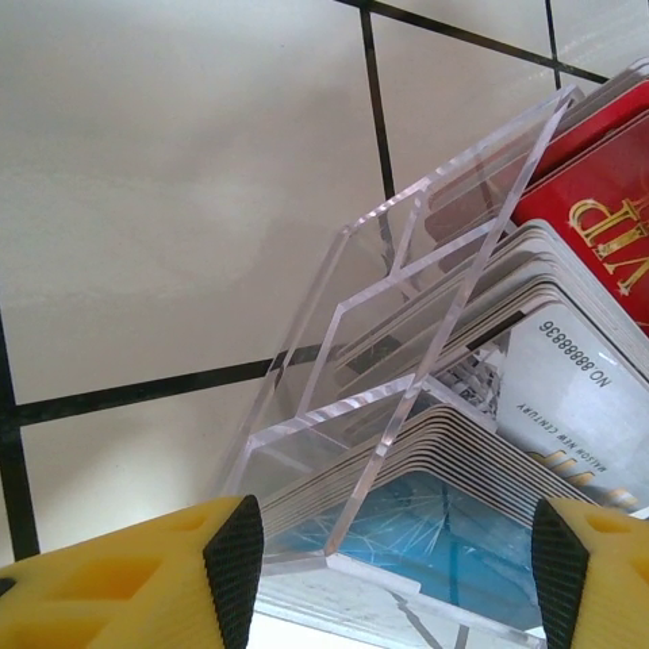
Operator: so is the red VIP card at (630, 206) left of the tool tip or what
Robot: No
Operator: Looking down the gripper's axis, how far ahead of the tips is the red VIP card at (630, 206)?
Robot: About 3.6 cm
